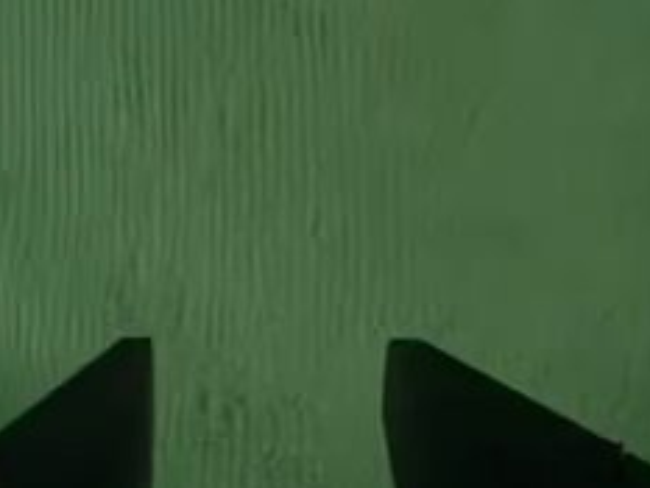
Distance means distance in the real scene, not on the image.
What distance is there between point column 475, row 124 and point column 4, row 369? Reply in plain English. distance from point column 475, row 124 to point column 4, row 369 is roughly 9.0 cm
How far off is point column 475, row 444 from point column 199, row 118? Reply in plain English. The 3D distance between point column 199, row 118 and point column 475, row 444 comes to 8.8 cm.
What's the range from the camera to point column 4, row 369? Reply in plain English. Along the camera's viewing axis, point column 4, row 369 is 15.3 cm out.
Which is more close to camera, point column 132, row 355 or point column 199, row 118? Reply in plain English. Of point column 132, row 355 and point column 199, row 118, nearest the camera position is point column 132, row 355.
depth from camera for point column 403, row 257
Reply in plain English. Point column 403, row 257 appears at a camera distance of 15.0 cm.
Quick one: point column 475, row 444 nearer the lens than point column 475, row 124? yep
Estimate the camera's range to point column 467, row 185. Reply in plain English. From the viewpoint of this photo, point column 467, row 185 is 15.0 cm away.
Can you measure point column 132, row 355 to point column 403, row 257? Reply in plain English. The real-world distance between point column 132, row 355 and point column 403, row 257 is approximately 6.3 cm.
